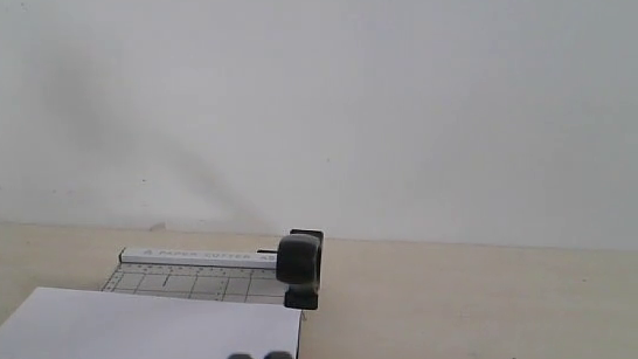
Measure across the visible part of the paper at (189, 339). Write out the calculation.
True size: about 24.1 cm
Edges: (1, 326), (296, 347)
Size in the image = sqrt((296 - 1)^2 + (347 - 326)^2) = 296 px
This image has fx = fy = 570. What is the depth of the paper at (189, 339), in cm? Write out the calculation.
Distance from the camera = focal length * true size / size in the image = 570 * 24.1 / 296 = 46.4 cm
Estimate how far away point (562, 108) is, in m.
0.597
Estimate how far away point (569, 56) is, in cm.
57.4
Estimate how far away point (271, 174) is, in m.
0.671
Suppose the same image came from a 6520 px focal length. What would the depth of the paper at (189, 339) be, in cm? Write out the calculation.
Distance from the camera = focal length * true size / size in the image = 6520 * 24.1 / 296 = 530.9 cm
